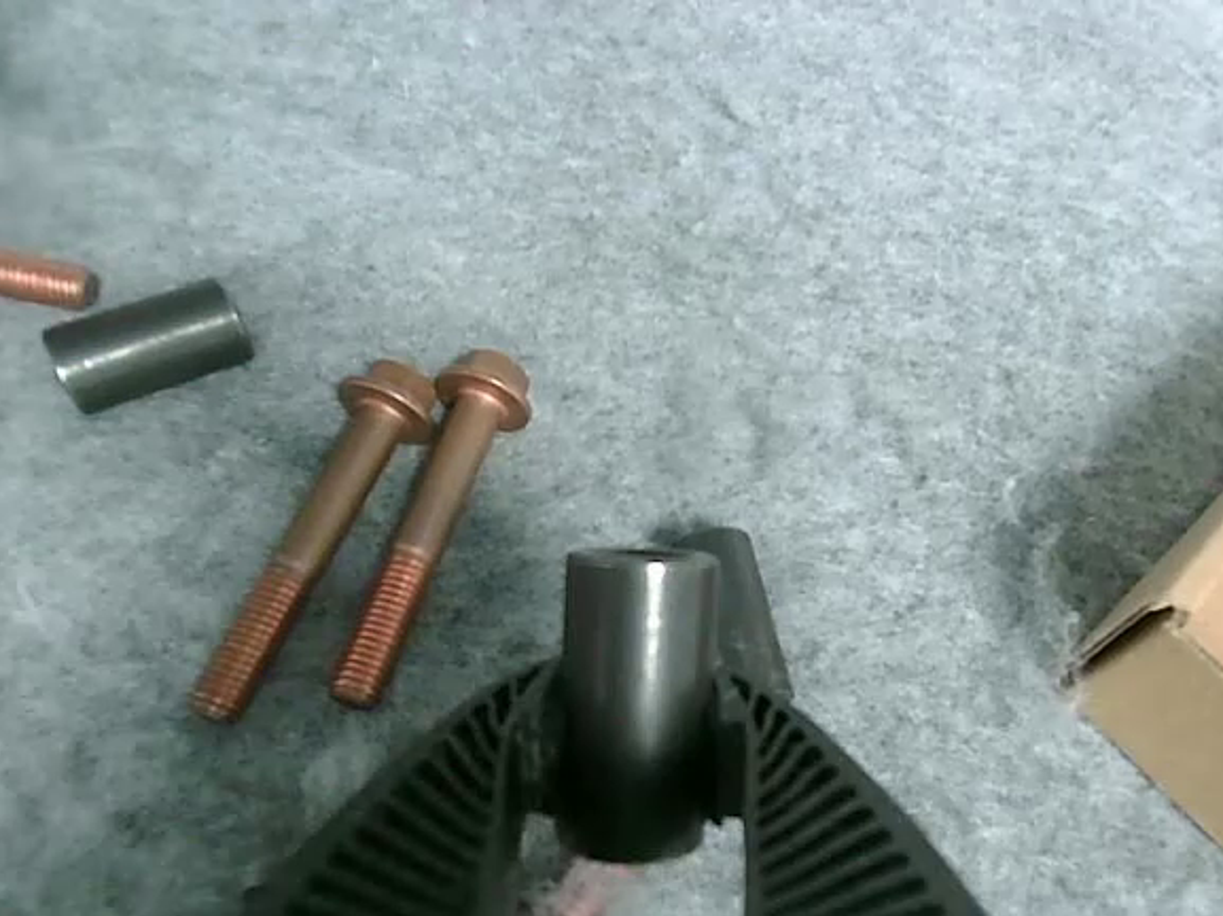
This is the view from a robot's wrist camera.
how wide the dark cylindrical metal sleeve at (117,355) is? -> 16mm.
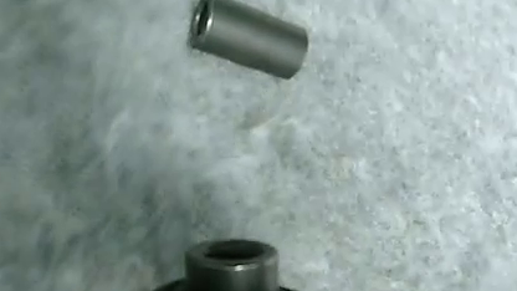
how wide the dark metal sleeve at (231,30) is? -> 17mm.
